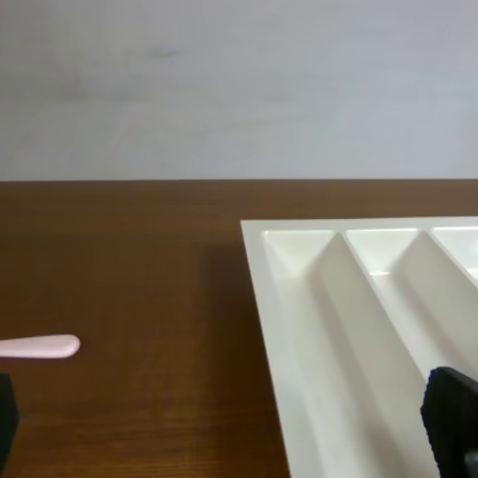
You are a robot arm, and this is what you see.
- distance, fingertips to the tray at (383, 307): 25 cm
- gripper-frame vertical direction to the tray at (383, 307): down
